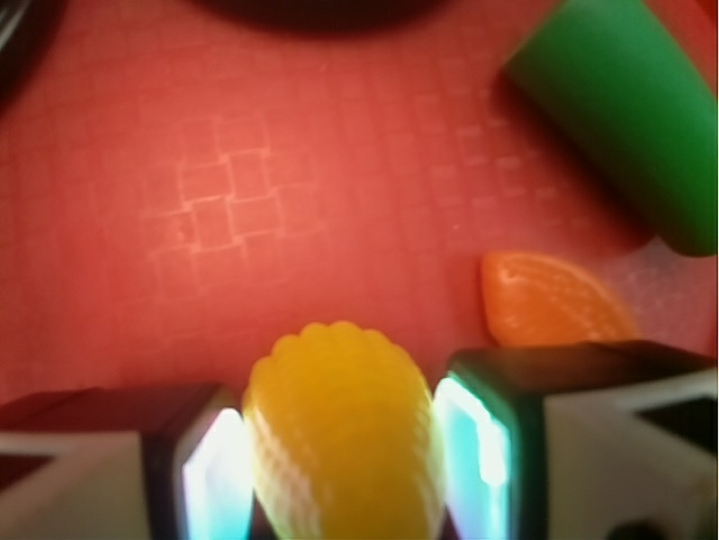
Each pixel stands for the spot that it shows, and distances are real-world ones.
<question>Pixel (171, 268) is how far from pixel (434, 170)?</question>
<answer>5.8 cm.</answer>
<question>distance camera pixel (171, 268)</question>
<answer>7.0 cm.</answer>
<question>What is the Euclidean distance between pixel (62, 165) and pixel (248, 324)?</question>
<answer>4.8 cm.</answer>
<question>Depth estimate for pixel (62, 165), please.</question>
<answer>6.8 cm.</answer>
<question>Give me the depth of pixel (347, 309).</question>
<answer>7.5 cm.</answer>
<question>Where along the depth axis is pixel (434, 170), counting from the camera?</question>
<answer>8.1 cm.</answer>
